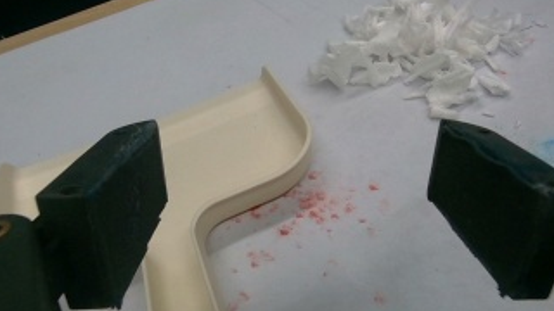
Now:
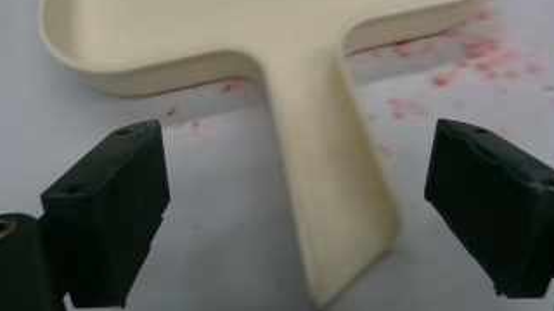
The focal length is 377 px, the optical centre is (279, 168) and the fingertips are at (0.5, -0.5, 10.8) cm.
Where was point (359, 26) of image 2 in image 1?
[209, 209]
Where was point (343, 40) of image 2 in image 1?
[195, 224]
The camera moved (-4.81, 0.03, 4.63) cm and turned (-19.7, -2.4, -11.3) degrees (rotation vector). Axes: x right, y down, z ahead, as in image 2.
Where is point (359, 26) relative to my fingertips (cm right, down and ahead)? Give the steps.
In image 1: (209, 209)
Lens distortion: small
Corrected for the turn = (209, 209) rotated by (19.7, 2.4, 11.3) degrees = (230, 65)
Parallax in x = 230 - 359 = -129 px
Pixels from centre = 230 - 279 = -49 px
Depth = (focal length × move right - pixels from centre × move ahead) / parallax = (377 × (-4.81) - (-49) × 4.63) / (-129) = (-1813.37 - (-226.87)) / (-129) = -1586.5 / (-129) = 12.3 cm
Right of the camera = (x - centre x) × depth / focal length = (359 - 279) × 12.3 / 377 = 2.6 cm
Down from the camera = (y - centre y) × depth / focal length = (26 - 168) × 12.3 / 377 = -4.6 cm
Offset = (right, down, depth) - fingertips = (2.6, -4.6, 12.3) - (0.5, -0.5, 10.8) = (2.1, -4.1, 1.5) cm
Between the fingers? no
